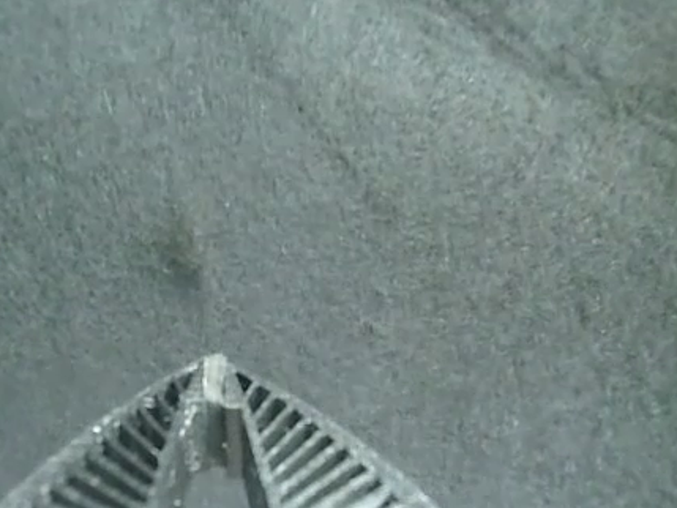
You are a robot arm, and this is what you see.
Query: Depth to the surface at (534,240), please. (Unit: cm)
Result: About 18.4 cm from the camera.
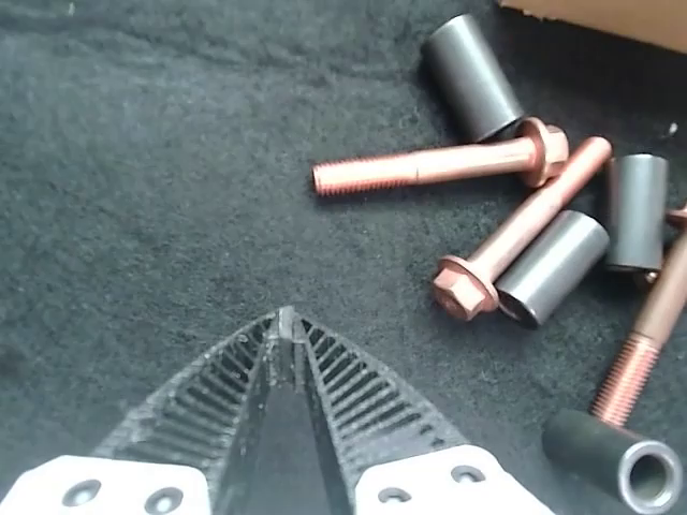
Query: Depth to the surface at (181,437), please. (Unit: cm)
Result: About 8.5 cm from the camera.
